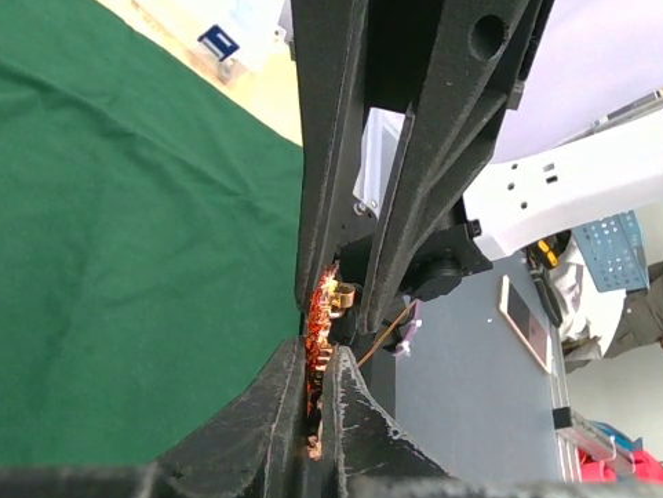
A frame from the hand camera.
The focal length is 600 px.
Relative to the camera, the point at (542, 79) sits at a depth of 28.0 in.
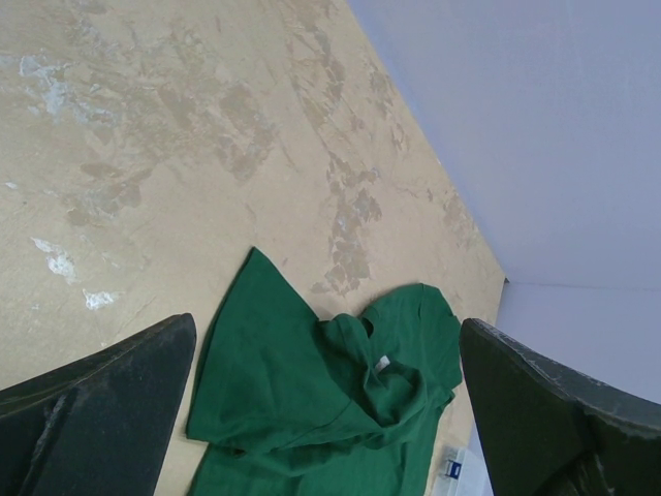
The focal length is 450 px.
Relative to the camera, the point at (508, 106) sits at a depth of 24.7 in.
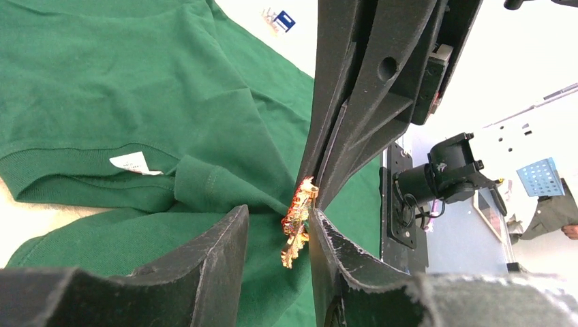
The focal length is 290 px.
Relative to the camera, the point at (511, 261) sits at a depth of 30.9 in.
